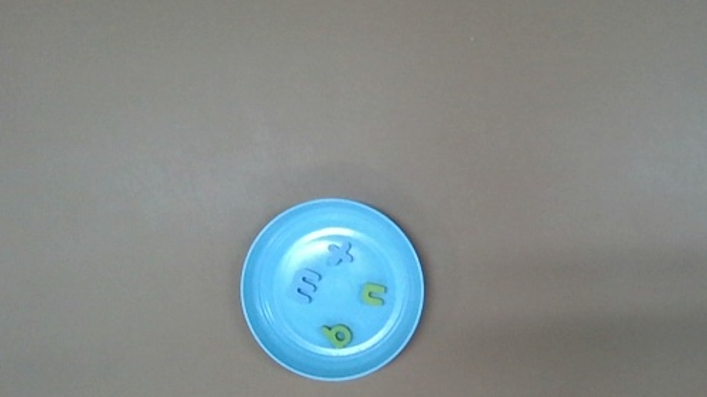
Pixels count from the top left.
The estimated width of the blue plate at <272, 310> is 200 millimetres.
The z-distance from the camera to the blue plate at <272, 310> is 615 millimetres.
